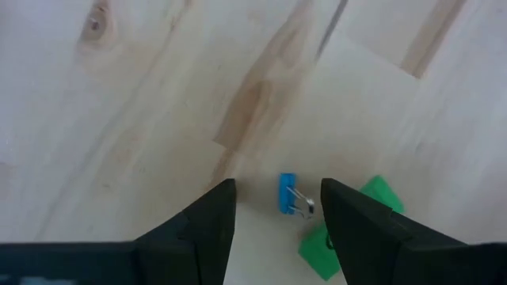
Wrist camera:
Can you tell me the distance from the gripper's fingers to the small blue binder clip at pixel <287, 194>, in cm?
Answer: 0.5 centimetres
